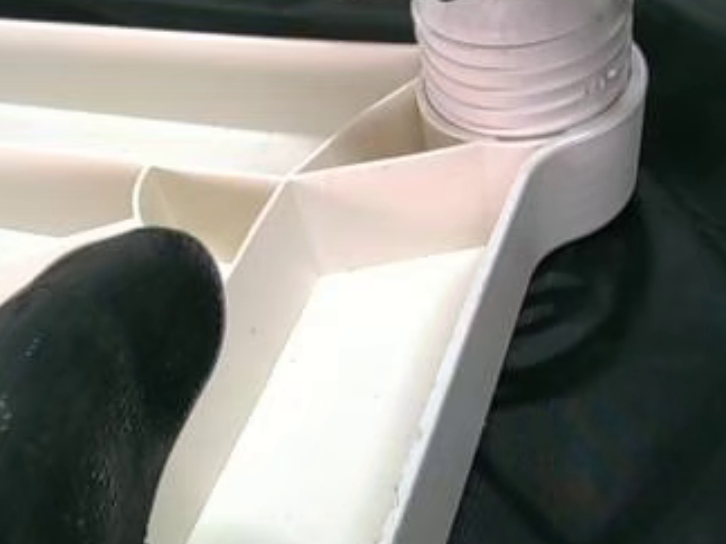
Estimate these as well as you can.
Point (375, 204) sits 20 centimetres from the camera.
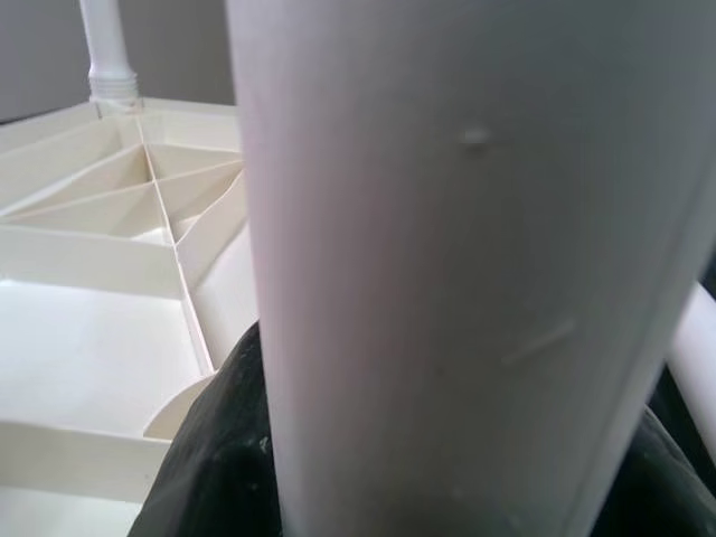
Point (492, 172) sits 4 centimetres from the camera.
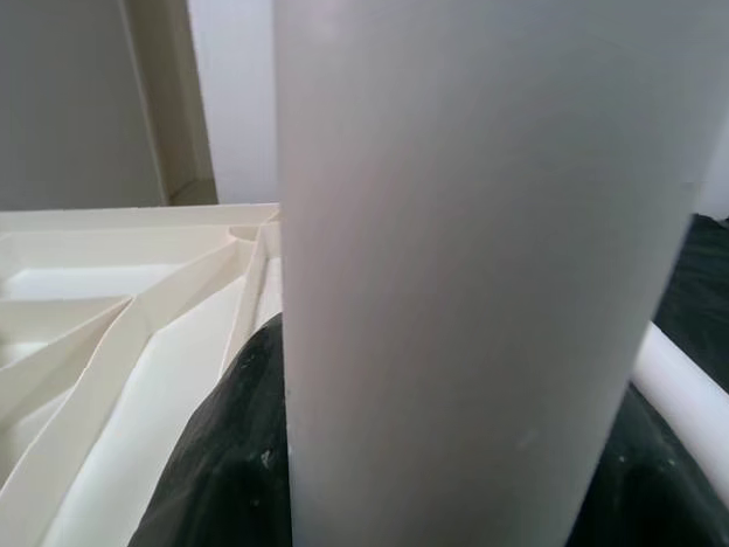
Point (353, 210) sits 5 centimetres from the camera.
